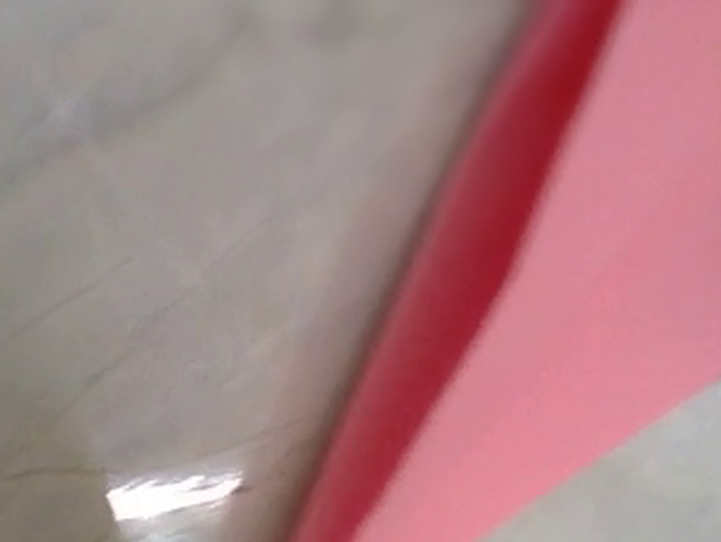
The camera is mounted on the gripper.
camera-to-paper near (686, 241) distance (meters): 0.136
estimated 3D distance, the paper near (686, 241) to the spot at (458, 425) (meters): 0.044
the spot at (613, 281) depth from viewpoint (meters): 0.128
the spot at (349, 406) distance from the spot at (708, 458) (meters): 0.073
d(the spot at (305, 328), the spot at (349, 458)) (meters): 0.017
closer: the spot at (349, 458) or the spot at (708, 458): spot at (349, 458)
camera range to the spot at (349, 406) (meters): 0.104
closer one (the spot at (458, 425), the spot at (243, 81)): spot at (243, 81)
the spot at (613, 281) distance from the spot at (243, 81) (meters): 0.062
